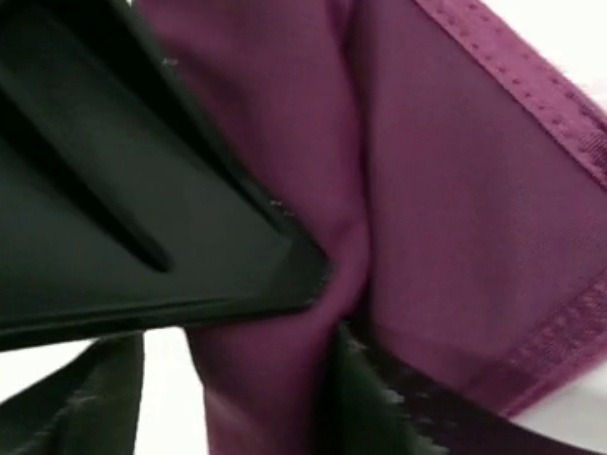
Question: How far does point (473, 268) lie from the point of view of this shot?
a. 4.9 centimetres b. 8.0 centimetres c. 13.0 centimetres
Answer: c

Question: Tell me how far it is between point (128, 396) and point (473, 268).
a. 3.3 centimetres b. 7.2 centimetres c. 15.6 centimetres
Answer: b

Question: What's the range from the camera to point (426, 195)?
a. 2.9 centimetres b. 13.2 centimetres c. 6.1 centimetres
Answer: b

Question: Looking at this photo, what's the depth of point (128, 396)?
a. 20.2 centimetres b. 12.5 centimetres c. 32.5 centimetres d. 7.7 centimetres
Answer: b

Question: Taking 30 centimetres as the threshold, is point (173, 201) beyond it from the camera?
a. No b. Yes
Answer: a

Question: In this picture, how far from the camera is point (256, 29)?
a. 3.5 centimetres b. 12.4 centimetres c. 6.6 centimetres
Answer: b

